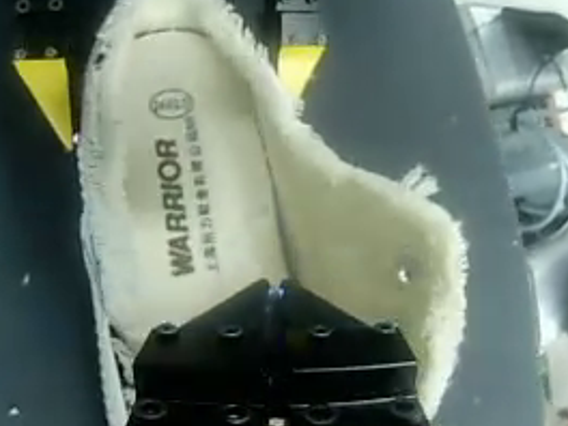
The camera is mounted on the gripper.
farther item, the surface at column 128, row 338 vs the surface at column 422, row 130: the surface at column 422, row 130
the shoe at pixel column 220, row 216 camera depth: 17.2 centimetres
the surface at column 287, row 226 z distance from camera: 17.2 centimetres
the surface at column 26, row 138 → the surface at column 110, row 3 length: 7.5 centimetres
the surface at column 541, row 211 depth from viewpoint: 91.6 centimetres
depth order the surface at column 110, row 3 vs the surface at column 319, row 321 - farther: the surface at column 110, row 3
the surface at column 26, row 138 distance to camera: 16.9 centimetres
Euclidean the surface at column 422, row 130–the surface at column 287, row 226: 11.5 centimetres
